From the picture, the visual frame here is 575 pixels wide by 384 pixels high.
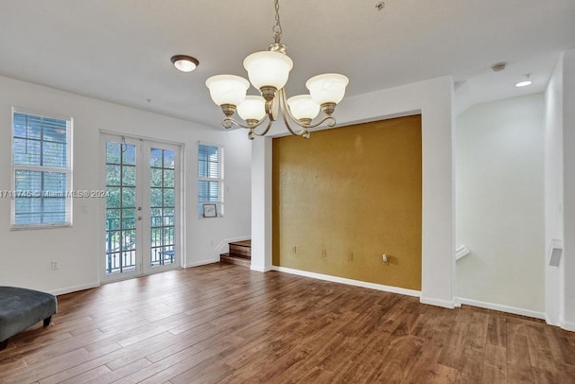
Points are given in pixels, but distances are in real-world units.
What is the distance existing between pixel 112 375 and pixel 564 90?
481 centimetres

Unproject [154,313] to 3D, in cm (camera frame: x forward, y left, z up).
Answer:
(334, 154, -141)

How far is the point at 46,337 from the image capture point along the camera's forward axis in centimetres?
276

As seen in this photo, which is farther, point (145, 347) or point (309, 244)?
point (309, 244)

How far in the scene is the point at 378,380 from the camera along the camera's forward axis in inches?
82.4

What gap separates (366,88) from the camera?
394cm

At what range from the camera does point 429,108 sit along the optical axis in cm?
364

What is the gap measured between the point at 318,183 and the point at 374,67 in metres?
2.10

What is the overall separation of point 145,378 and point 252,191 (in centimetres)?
367

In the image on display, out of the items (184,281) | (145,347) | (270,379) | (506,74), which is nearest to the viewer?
(270,379)

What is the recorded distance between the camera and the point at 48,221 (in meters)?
3.99

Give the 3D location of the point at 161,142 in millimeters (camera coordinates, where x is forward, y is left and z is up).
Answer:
(5309, 2314, 907)

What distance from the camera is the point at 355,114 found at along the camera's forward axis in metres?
4.27

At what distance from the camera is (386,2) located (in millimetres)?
2176

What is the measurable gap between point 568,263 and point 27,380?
477 centimetres

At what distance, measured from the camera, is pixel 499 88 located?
401 centimetres

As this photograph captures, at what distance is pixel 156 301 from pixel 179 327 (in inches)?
38.0

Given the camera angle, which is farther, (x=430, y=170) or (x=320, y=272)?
(x=320, y=272)

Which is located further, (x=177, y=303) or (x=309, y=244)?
(x=309, y=244)

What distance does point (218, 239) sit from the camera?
6193 mm

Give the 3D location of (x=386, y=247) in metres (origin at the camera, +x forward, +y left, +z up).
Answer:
(4.15, -1.43, -0.80)

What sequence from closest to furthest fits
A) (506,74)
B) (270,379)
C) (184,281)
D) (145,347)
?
(270,379)
(145,347)
(506,74)
(184,281)

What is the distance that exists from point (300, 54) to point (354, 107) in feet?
5.21
